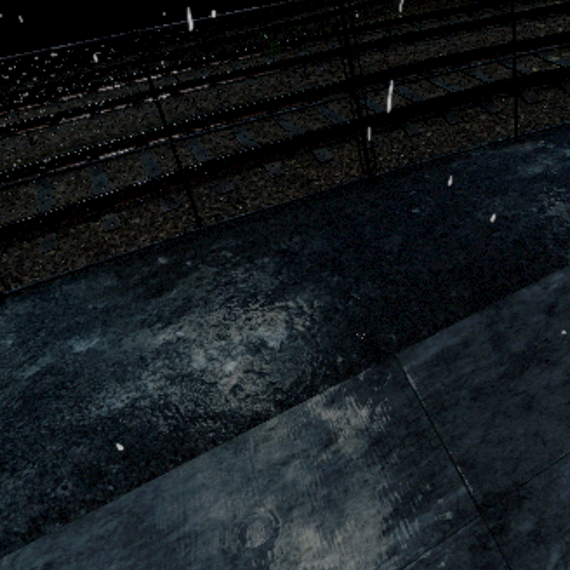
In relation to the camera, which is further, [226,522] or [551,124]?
[551,124]

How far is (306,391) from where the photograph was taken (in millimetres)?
4114

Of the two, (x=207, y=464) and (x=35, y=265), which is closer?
(x=207, y=464)

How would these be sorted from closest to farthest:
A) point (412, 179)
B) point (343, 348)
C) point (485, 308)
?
1. point (485, 308)
2. point (343, 348)
3. point (412, 179)

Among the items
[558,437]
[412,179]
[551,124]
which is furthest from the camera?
[551,124]

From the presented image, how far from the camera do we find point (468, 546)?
261cm

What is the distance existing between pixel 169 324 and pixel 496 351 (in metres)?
2.77

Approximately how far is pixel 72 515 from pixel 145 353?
129 cm

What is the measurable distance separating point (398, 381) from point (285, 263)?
2.14 metres

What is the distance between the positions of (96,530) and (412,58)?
1016 cm

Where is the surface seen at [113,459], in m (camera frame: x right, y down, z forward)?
(-1.04, 1.09, 4.01)

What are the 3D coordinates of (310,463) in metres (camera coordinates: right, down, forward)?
(0.18, 0.98, 3.25)

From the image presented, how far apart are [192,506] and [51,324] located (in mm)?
2845

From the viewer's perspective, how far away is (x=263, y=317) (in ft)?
15.7

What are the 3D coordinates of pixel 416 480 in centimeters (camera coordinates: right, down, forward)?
(71, 101, 296)

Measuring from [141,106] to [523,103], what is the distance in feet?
23.4

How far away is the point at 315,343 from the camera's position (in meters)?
4.40

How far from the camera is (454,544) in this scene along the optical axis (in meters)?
2.64

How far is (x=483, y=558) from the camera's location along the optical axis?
8.35 feet

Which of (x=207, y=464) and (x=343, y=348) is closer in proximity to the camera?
(x=207, y=464)

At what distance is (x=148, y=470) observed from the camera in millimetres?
3920

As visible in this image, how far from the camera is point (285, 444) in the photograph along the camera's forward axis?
11.2 feet

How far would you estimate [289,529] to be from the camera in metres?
2.97
